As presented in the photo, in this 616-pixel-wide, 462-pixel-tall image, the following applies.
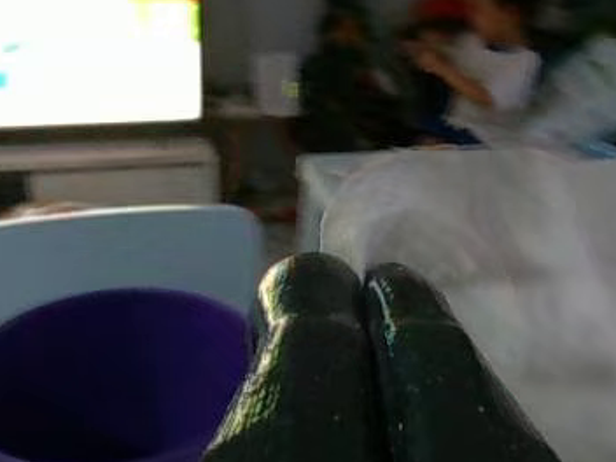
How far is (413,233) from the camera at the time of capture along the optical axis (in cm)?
11.6

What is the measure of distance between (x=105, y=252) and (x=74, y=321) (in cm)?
10.8

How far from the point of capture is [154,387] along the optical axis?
786mm

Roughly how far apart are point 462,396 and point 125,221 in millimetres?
802

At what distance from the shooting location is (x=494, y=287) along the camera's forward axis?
120 mm

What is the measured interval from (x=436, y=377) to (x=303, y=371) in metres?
0.013

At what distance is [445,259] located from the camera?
117mm

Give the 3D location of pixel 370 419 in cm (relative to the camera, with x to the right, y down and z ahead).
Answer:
(0.6, 1.7, 6.5)

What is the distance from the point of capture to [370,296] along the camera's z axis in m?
0.089

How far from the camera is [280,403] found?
6.2 centimetres

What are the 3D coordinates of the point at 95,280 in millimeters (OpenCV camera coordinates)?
(-250, 59, 836)

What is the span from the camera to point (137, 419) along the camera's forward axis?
0.795 meters

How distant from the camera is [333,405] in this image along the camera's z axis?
63 mm

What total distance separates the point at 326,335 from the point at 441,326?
0.013 m

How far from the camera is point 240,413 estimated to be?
63 mm

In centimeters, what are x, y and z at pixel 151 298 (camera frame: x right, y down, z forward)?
(-16.8, 7.3, 76.5)
